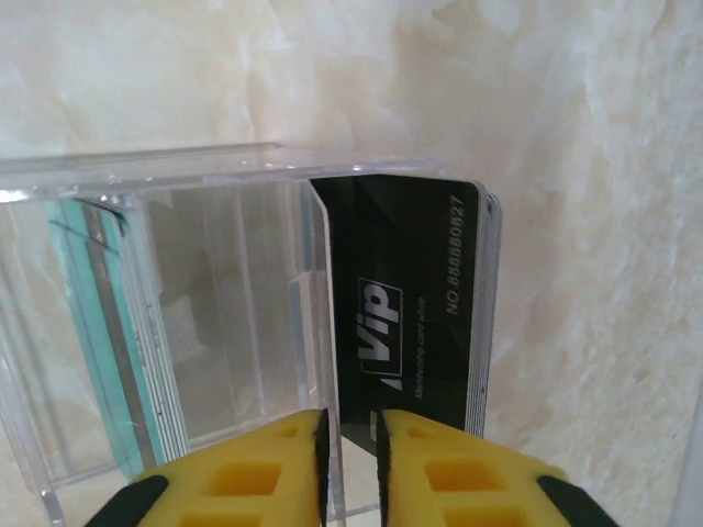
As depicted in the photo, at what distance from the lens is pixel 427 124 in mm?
168

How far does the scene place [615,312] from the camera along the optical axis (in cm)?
26.2

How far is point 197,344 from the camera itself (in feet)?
0.502

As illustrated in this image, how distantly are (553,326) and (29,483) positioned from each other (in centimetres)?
24.3

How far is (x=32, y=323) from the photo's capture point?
0.128 metres

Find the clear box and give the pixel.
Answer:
[187,329]

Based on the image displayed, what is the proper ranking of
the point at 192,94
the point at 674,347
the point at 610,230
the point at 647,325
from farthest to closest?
the point at 674,347
the point at 647,325
the point at 610,230
the point at 192,94

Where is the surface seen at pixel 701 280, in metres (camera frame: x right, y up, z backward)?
(0.243, -0.009, -0.297)

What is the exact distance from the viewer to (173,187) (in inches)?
5.15

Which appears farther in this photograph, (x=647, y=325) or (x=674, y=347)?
(x=674, y=347)

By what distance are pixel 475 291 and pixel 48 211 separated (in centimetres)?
11.9

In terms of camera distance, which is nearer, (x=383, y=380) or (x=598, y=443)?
(x=383, y=380)

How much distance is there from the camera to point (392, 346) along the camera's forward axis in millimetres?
110

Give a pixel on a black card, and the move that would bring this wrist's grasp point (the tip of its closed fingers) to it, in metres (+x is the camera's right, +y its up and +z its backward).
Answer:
(406, 296), offset (0.013, 0.028, -0.010)

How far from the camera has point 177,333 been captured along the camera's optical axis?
149 mm

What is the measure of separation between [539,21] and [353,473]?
21.6 cm

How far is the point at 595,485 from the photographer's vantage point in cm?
31.8

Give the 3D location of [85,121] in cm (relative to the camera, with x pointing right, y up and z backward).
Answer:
(-7.5, 4.1, -12.0)
